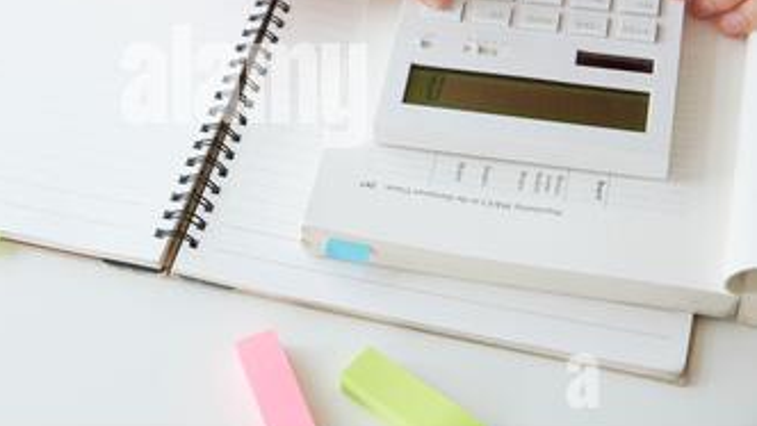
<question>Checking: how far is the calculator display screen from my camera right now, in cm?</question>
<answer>82.4 cm</answer>
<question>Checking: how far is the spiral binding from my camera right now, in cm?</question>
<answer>85.4 cm</answer>
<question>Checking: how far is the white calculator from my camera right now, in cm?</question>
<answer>85.2 cm</answer>
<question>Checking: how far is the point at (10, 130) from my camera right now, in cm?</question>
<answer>85.6 cm</answer>
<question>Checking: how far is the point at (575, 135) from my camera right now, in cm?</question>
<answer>80.7 cm</answer>
